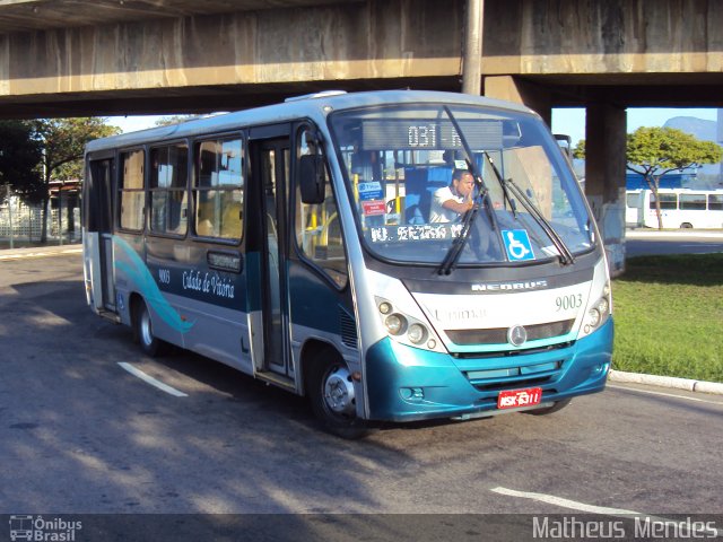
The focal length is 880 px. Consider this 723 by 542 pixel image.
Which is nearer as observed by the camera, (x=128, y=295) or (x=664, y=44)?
(x=128, y=295)

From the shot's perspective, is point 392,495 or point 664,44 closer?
point 392,495

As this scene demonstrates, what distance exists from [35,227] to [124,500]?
1309 inches

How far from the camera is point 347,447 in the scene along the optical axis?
7.16 m

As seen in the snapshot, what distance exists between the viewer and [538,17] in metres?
15.4

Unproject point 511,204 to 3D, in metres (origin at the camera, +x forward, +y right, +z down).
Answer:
(7.25, 1.24, -0.55)

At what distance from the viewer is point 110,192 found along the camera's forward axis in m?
12.7

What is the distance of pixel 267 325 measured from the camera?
8445 millimetres

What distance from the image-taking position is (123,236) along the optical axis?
12.0m

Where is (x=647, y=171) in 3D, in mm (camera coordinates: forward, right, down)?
(59000, 19245, -6719)

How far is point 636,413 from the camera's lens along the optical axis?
27.5 feet

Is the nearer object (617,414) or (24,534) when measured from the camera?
(24,534)

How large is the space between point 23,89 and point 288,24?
7.50 m

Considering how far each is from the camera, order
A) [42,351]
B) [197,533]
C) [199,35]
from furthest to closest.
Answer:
[199,35], [42,351], [197,533]

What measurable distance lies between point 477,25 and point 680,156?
50.4m

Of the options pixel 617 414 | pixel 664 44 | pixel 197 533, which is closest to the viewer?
pixel 197 533

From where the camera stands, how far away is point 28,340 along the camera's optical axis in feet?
41.2

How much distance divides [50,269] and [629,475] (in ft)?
69.5

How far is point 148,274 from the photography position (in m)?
11.2

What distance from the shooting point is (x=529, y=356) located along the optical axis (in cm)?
684

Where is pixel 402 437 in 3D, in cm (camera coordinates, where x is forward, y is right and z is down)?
(741, 35, 141)

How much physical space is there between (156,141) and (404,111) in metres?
4.49

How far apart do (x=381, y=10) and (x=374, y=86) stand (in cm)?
187
